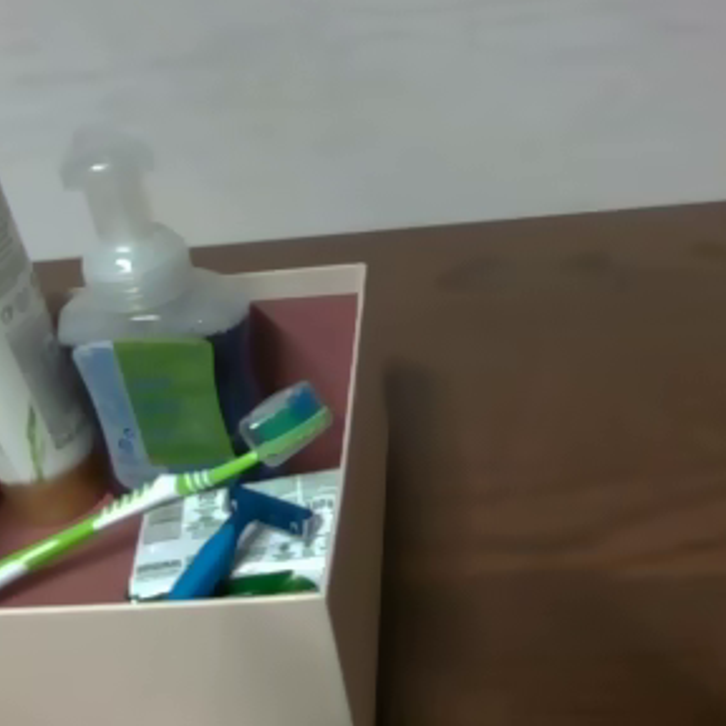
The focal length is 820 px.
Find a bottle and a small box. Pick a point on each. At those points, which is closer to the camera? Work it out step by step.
Bottle: pixel (157, 318), depth ~ 31.3 cm
Small box: pixel (190, 697), depth ~ 21.9 cm
Compare the depths: 21.9 < 31.3
Closer to the camera: small box
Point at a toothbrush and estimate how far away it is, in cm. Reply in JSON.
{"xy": [286, 422], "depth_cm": 33.3}
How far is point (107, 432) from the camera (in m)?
0.343
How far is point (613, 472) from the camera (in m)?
0.355
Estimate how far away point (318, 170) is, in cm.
60.4
